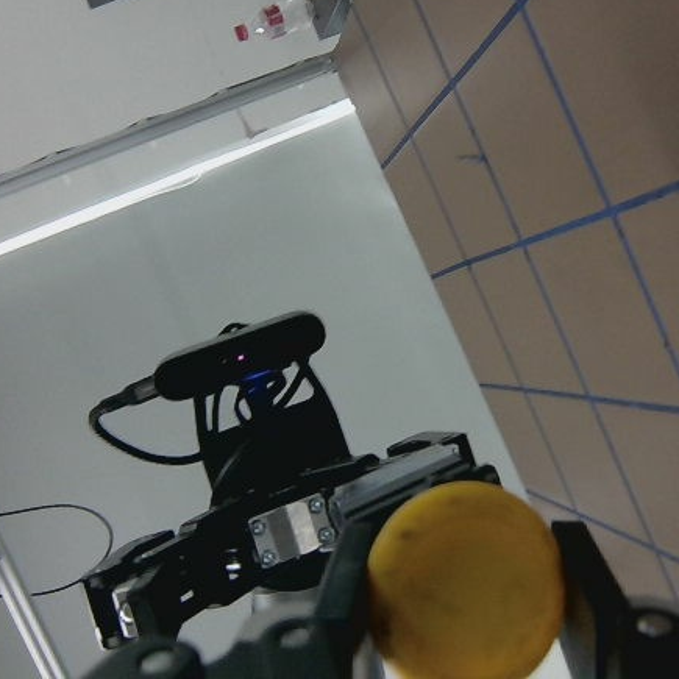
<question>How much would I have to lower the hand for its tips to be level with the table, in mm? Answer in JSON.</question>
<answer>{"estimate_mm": 399}</answer>
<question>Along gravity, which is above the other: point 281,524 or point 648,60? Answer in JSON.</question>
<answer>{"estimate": "point 281,524"}</answer>
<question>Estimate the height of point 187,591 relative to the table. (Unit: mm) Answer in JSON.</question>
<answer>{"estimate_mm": 475}</answer>
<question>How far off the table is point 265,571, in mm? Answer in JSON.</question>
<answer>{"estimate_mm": 447}</answer>
